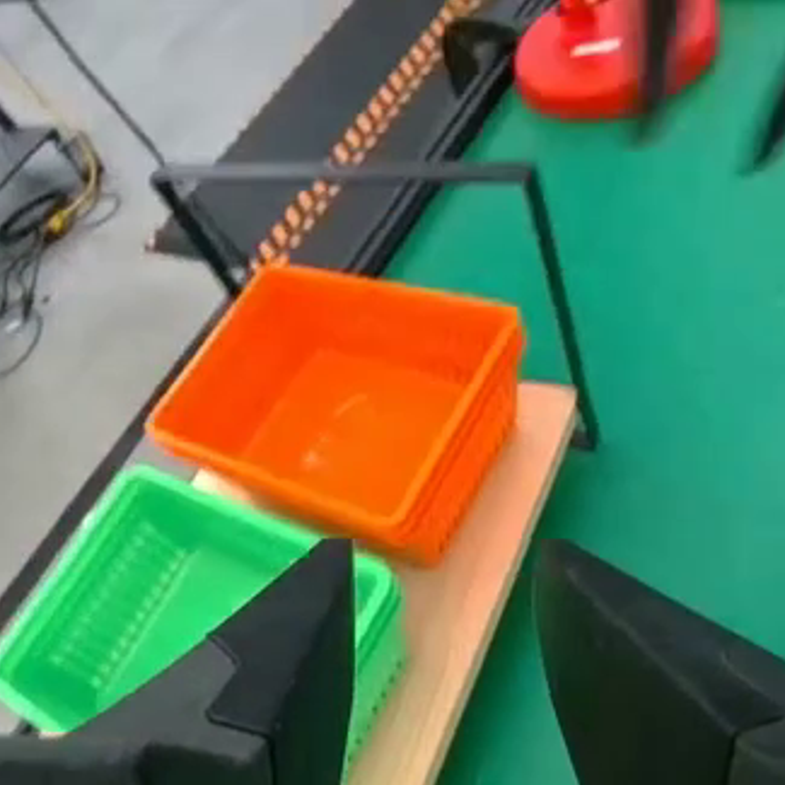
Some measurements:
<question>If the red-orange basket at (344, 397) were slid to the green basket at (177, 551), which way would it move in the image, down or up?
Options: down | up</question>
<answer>down</answer>
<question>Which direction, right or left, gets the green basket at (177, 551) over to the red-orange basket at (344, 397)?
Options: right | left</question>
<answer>right</answer>
